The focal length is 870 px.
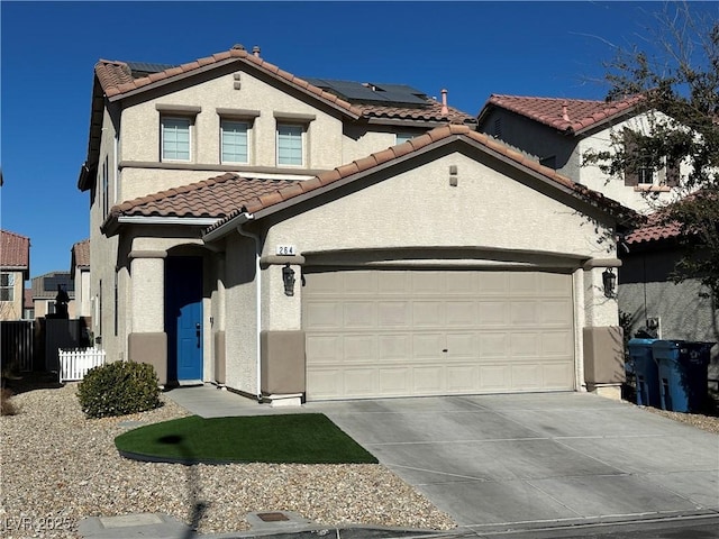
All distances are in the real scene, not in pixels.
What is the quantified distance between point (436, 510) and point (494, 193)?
24.5ft

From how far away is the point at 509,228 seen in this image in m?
15.1

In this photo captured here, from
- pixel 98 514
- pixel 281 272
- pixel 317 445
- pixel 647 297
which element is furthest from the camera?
pixel 647 297

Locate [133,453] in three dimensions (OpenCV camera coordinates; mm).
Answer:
(-2774, 2251, 10617)

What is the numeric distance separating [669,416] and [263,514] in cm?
824

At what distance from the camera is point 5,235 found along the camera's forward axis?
1720 inches

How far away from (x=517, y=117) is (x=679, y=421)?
14815 mm

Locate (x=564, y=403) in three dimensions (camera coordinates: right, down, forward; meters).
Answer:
(3.43, 2.25, 14.51)

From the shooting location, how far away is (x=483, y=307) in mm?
15297

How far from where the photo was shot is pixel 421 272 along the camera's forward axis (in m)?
15.0

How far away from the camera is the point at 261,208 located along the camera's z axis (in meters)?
13.5

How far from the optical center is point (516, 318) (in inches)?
607

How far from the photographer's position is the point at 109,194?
21.3 m

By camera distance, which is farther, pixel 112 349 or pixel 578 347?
pixel 112 349

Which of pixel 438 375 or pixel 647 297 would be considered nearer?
pixel 438 375

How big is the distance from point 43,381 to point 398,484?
15151 millimetres

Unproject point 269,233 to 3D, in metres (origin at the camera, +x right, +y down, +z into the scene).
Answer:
(-1.45, -0.59, 13.91)

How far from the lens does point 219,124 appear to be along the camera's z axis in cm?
1964

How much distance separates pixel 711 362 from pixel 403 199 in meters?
7.58

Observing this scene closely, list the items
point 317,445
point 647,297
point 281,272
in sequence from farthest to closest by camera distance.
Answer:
point 647,297 → point 281,272 → point 317,445

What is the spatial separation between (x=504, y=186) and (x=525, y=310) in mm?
2250

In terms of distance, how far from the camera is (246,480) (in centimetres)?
941
